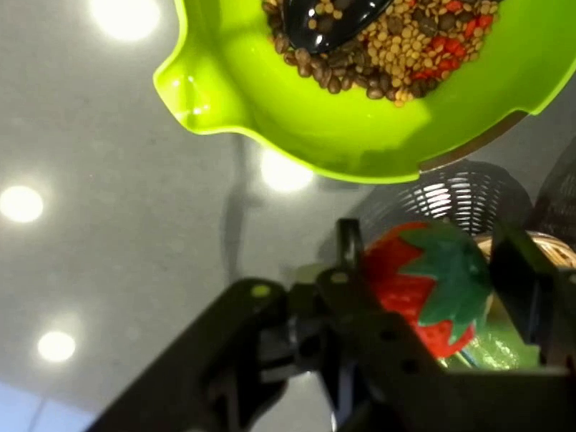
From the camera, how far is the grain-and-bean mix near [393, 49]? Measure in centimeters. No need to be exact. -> Its depth is about 29 centimeters.
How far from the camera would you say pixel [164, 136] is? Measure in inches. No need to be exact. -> 13 inches.
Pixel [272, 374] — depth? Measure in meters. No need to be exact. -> The depth is 0.12 meters.
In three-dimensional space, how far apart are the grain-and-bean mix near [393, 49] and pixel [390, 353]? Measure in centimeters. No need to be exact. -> Roughly 24 centimeters.
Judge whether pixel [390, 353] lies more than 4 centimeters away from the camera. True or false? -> true
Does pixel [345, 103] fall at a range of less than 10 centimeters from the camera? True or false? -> false
